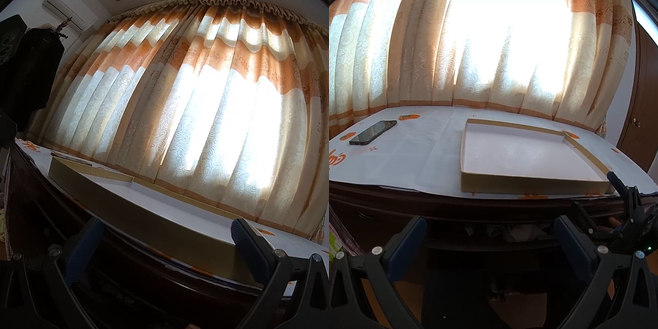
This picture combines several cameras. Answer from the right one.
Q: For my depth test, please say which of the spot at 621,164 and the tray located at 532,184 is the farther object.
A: the spot at 621,164
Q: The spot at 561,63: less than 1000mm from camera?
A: yes
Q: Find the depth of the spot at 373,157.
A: 201mm
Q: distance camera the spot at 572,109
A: 664mm
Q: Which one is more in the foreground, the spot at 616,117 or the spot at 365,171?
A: the spot at 365,171
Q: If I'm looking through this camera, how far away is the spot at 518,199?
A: 174mm
